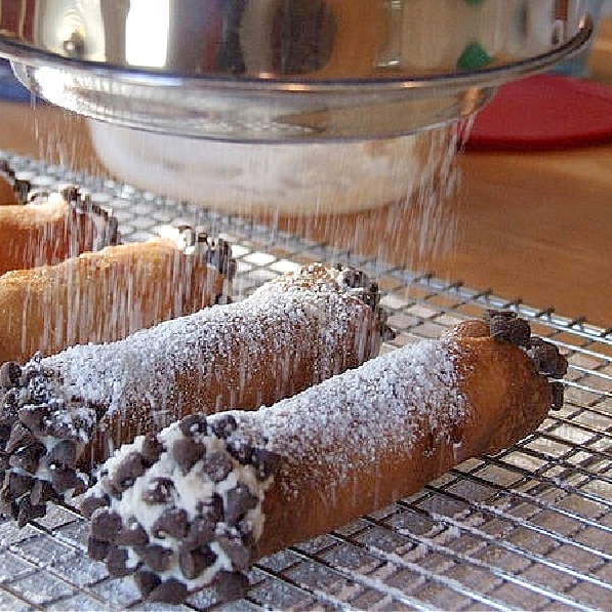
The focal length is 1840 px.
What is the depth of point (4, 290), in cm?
49.2
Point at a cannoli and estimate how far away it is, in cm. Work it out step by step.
Position in the image: (315, 457)
Opposite edges: (89, 547), (561, 359)
Span in the image = √((561 − 89)² + (547 − 359)²) = 508 px
Physical span ≈ 12.0 cm
Distance = focal length × physical span / span in the image = 1840 × 12.0 / 508 = 43.5 cm
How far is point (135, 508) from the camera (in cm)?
41.1
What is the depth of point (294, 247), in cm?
58.6
